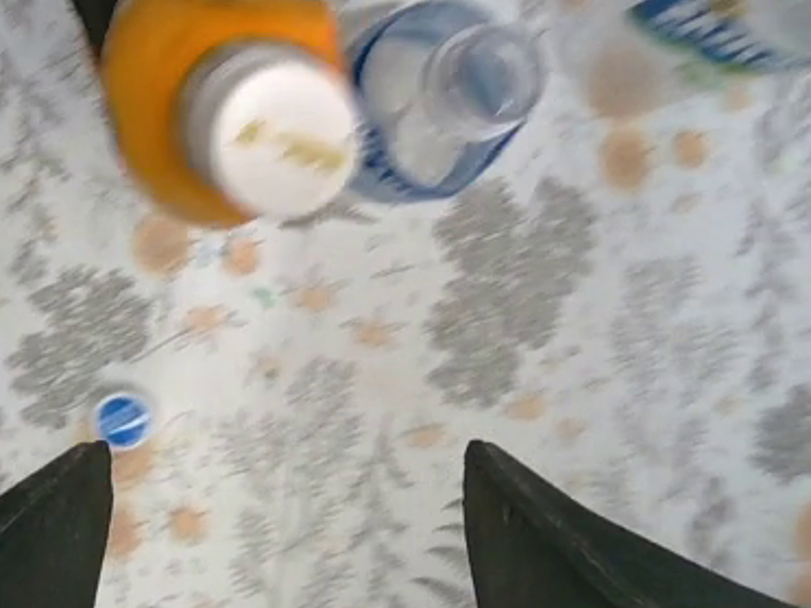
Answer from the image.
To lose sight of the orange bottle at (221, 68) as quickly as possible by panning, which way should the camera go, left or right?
right
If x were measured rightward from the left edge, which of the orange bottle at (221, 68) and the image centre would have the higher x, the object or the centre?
the centre
